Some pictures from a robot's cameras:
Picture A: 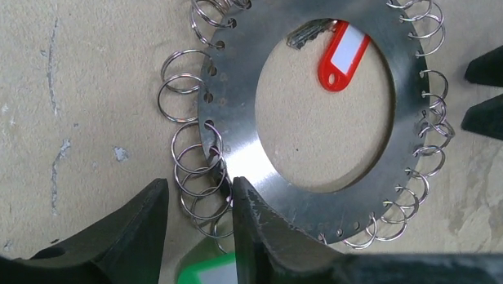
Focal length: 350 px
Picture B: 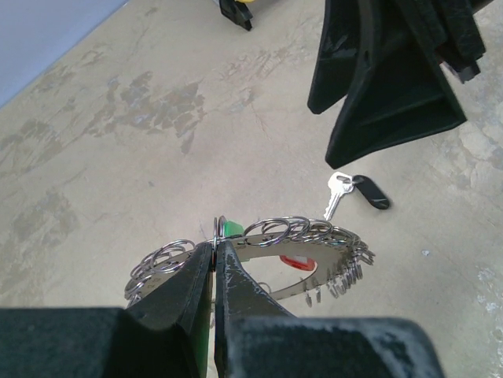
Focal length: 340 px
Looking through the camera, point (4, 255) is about 37.8 centimetres away.
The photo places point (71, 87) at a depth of 50.5 centimetres.
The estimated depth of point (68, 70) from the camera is 52.8 centimetres.
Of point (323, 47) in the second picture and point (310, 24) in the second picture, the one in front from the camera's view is point (323, 47) in the second picture.
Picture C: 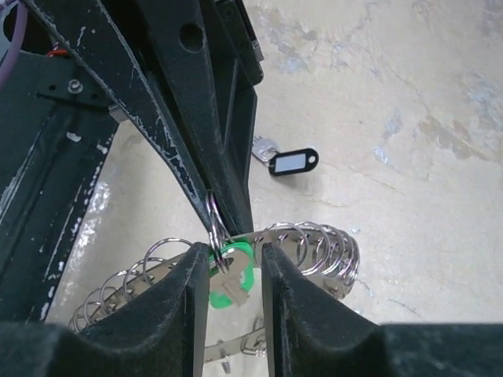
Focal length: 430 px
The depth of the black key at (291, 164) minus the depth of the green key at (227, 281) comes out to 20.1 centimetres.
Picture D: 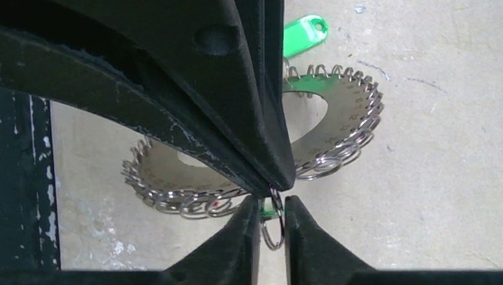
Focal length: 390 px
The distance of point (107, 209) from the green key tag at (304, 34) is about 18.3 centimetres.
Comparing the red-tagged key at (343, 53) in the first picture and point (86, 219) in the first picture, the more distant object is the red-tagged key at (343, 53) in the first picture.
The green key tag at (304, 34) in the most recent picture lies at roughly 28.2 centimetres from the camera.
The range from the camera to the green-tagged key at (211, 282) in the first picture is 15.6 centimetres.
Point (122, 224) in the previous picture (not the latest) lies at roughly 34.6 centimetres from the camera.
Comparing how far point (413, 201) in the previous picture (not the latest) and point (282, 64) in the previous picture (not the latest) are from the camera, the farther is point (282, 64) in the previous picture (not the latest).
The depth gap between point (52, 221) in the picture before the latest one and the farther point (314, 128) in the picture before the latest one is 8.0 centimetres.
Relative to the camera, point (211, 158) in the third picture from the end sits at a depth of 39.0 centimetres.
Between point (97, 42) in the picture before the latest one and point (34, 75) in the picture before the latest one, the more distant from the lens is point (34, 75) in the picture before the latest one.
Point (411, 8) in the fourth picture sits 29.5 centimetres from the camera.
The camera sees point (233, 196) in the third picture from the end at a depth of 36.0 centimetres.
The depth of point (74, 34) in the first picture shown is 12.7 centimetres.
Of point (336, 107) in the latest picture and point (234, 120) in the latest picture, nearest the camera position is point (234, 120) in the latest picture.
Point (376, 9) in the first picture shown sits 18.5 centimetres from the camera.
